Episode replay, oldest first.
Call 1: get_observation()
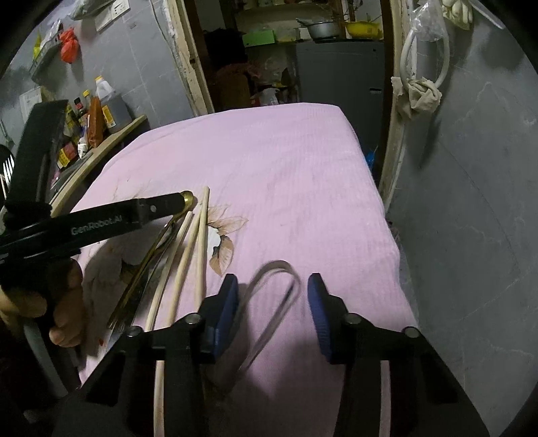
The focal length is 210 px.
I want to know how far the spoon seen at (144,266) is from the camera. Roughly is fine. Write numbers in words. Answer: Fifteen centimetres
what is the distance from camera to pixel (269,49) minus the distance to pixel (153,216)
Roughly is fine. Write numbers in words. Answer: One hundred thirteen centimetres
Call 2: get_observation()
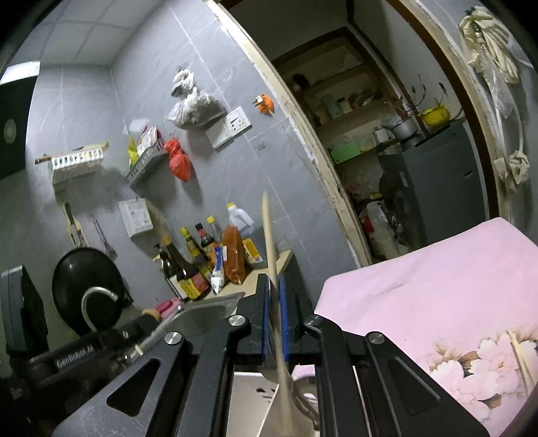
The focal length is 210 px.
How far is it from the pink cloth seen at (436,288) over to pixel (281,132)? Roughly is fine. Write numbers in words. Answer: Sixty-two centimetres
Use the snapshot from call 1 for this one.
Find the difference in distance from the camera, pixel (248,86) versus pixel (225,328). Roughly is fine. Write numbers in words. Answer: One hundred twenty-seven centimetres
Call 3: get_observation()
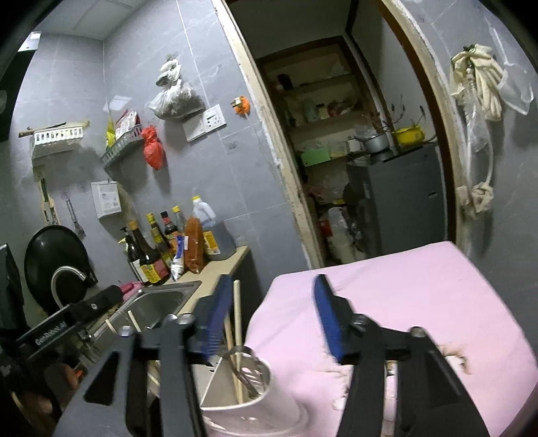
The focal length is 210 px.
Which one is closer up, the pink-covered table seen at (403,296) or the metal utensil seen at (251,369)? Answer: The metal utensil
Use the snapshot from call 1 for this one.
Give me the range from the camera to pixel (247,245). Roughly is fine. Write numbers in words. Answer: Fifteen centimetres
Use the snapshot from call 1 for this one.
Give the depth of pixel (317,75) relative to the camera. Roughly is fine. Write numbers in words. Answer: Seventy-six centimetres
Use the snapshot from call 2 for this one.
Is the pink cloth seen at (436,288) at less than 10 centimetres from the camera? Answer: No
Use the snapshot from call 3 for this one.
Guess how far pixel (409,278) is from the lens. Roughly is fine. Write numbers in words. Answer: Thirty-three centimetres
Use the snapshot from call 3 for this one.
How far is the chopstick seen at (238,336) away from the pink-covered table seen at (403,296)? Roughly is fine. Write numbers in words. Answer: Thirty centimetres
